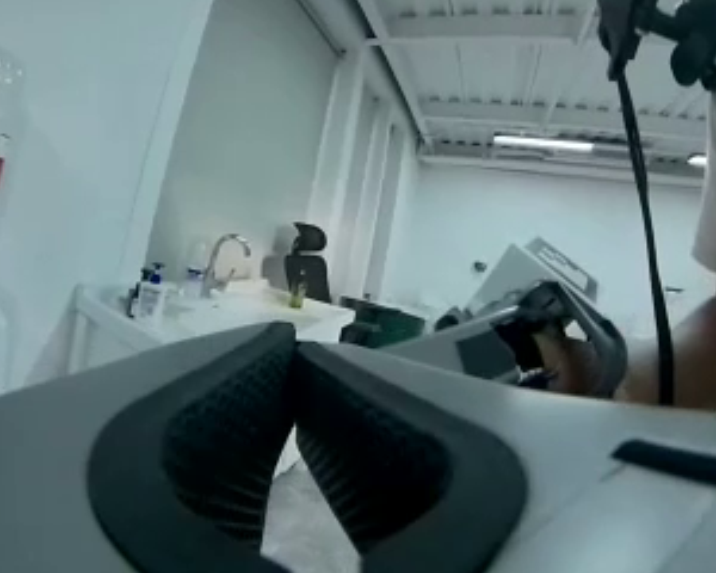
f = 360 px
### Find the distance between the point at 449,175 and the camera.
Close to 4.84 metres.

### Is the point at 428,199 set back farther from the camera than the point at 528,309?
Yes.

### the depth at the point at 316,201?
Roughly 2.60 metres.

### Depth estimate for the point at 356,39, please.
About 2.30 metres from the camera.

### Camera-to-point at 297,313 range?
Roughly 1.51 metres from the viewpoint.

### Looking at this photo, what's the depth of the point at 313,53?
Maybe 2.09 metres.

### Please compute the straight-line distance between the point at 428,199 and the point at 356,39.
Somewhere around 2.87 metres.

